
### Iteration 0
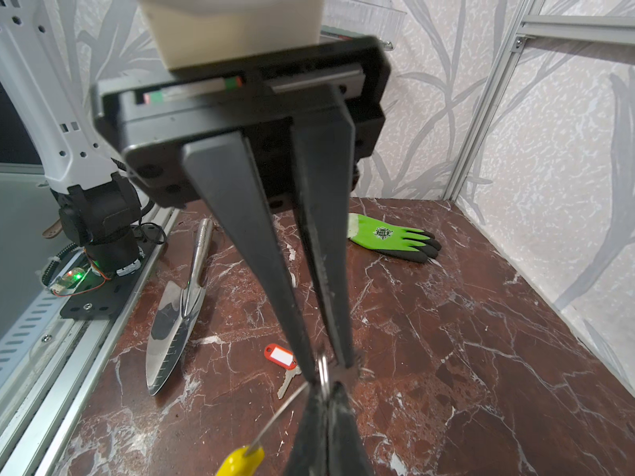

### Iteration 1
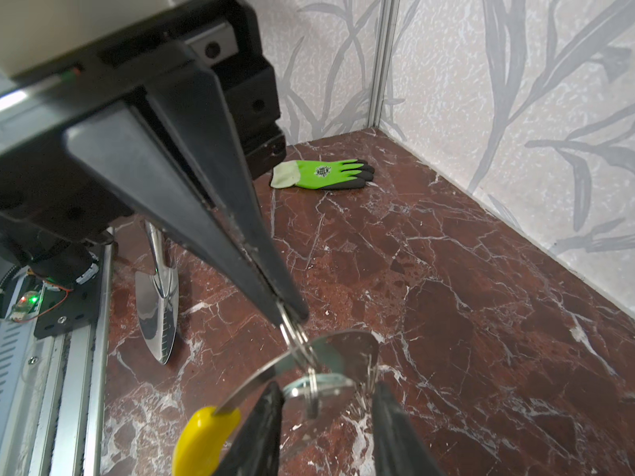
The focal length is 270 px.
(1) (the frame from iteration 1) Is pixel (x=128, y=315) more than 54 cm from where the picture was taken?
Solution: No
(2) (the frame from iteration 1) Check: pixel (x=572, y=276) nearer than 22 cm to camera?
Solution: No
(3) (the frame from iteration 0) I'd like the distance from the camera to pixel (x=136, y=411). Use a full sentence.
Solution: Looking through the camera, pixel (x=136, y=411) is about 30.0 cm away.
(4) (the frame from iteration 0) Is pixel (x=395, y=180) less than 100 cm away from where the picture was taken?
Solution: Yes
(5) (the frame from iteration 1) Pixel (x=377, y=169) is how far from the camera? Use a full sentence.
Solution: Pixel (x=377, y=169) is at a depth of 66.7 cm.
